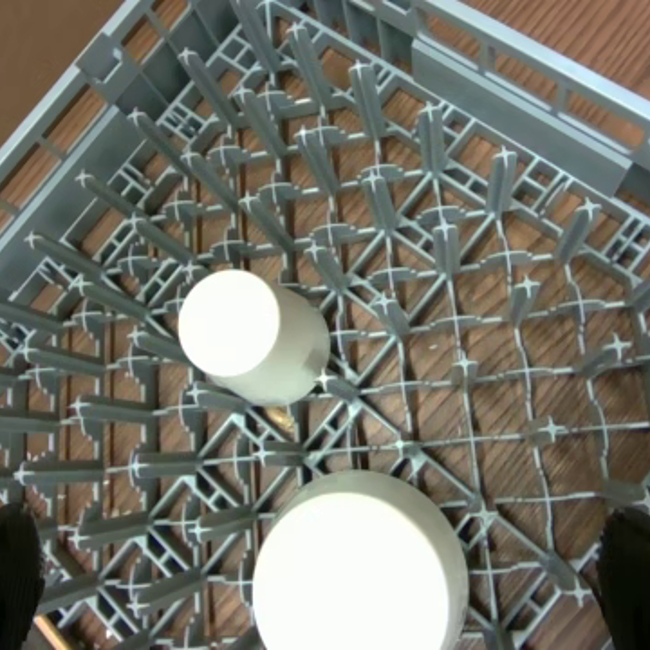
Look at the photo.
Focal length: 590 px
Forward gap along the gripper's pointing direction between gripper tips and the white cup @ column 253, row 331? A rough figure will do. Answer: The white cup @ column 253, row 331: 0.20 m.
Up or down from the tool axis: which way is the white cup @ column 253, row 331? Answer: Move down.
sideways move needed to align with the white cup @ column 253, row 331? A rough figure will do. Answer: Something like 0.03 m left.
